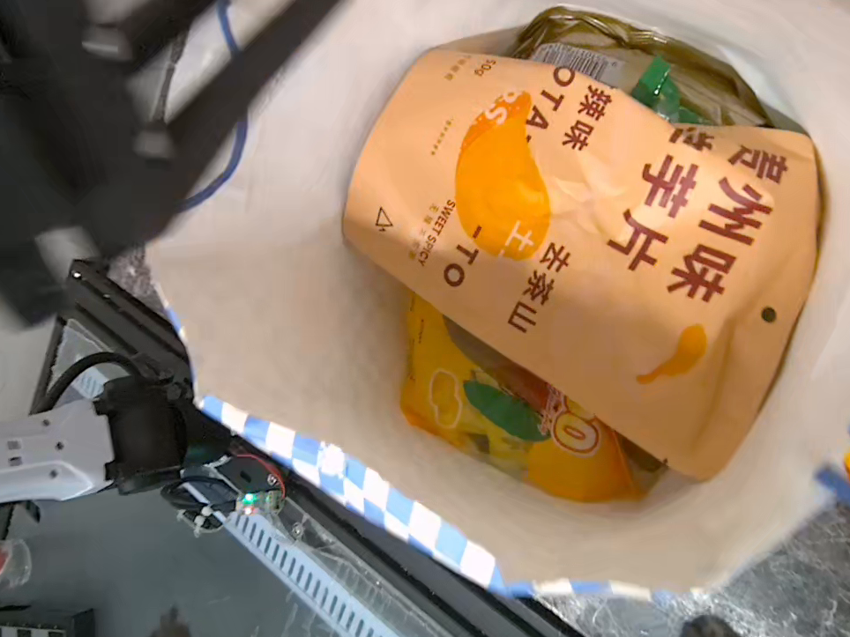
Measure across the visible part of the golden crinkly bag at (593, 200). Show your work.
Actual span ~ 14.7 cm
Opposite edges: (527, 368), (633, 100)
Span in pixels = sqrt((633 - 527)**2 + (368 - 100)**2) = 288 px
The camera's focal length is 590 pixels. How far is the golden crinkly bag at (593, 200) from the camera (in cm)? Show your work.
Distance from the camera = focal length * actual span / span in pixels = 590 * 14.7 / 288 = 30.1 cm
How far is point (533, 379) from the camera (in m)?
0.35
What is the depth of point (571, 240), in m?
0.33
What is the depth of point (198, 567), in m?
0.61
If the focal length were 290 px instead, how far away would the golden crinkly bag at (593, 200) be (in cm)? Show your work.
Distance from the camera = focal length * actual span / span in pixels = 290 * 14.7 / 288 = 14.8 cm
